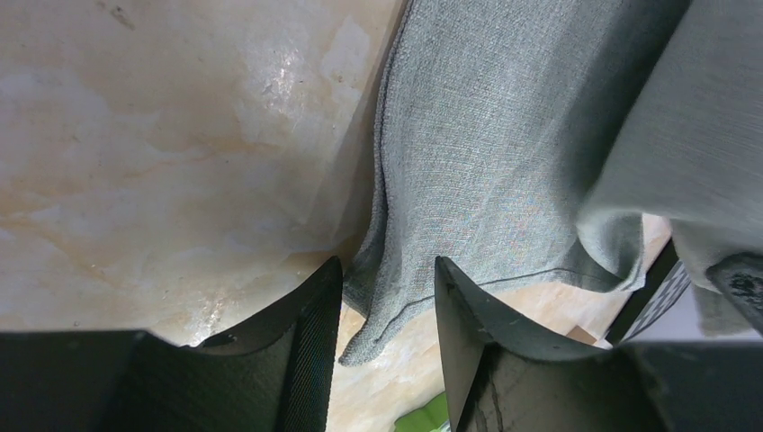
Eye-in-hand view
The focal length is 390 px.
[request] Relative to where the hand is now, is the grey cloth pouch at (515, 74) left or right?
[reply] Right
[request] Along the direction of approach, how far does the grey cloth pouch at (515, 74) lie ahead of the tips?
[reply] 62 mm
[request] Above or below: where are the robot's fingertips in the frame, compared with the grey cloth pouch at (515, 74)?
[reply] Below
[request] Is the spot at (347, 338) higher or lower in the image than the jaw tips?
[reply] Lower
